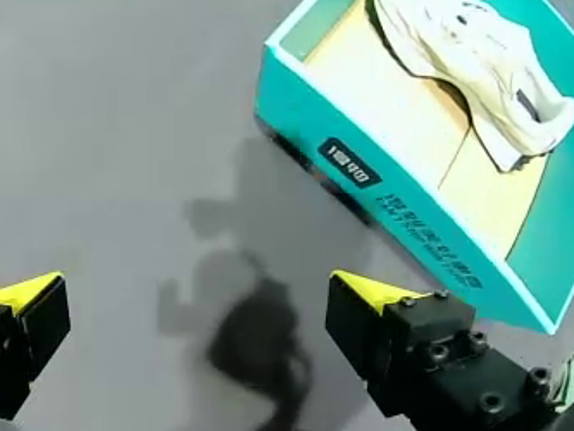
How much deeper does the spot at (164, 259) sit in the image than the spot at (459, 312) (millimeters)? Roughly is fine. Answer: I'd say 270 millimeters.
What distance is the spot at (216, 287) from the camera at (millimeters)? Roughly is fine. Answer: Depth: 362 millimeters.
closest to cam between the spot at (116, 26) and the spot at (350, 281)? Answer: Pretty sure it's the spot at (350, 281).
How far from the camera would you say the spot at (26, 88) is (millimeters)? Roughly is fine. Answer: Approximately 338 millimeters.
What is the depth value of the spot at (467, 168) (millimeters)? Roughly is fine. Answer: 402 millimeters from the camera.
